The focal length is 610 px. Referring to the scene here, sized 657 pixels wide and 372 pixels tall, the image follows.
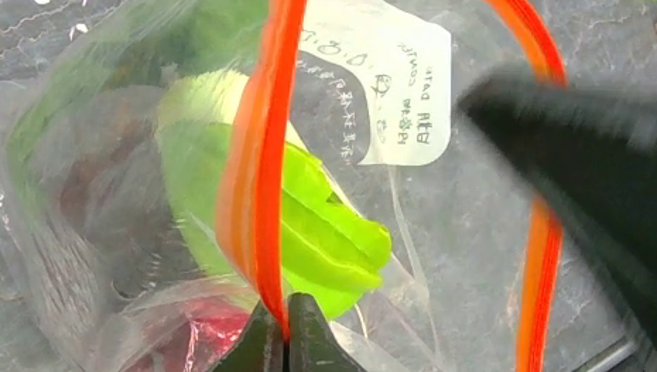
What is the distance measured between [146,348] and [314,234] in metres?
0.164

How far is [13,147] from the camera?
0.309 meters

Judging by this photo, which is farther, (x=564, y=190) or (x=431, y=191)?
(x=431, y=191)

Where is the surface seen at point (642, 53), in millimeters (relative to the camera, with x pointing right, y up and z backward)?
(310, 130, -632)

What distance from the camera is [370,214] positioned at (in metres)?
0.422

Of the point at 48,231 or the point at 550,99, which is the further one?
the point at 48,231

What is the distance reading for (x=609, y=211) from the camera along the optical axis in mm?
104

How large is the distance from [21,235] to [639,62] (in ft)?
1.912

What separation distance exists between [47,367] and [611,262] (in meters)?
0.280

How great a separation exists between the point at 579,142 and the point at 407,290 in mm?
340

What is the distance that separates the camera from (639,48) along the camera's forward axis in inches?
24.83

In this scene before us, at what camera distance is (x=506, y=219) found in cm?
49.0

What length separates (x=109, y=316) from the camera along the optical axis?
312 millimetres

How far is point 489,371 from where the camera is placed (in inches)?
17.90

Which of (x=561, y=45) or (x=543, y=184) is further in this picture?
(x=561, y=45)

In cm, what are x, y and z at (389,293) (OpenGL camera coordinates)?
(4.1, -7.4, -41.8)

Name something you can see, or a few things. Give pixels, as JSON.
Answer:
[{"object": "red-orange zipper", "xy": [260, 174]}]

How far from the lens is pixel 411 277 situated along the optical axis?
1.413 ft
